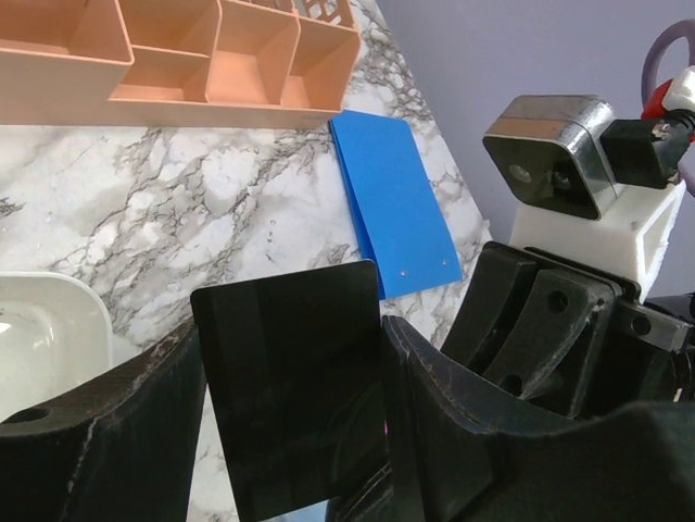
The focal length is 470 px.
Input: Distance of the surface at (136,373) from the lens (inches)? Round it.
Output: Roughly 4 inches from the viewpoint.
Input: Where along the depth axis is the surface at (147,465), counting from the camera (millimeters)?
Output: That's 85 millimeters.
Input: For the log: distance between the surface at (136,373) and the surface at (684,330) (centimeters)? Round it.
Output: Roughly 16 centimeters in a straight line.
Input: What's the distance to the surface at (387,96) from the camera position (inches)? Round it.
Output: Roughly 25 inches.
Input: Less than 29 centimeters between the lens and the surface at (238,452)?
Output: yes
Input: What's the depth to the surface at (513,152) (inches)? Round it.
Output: I'd estimate 7 inches.
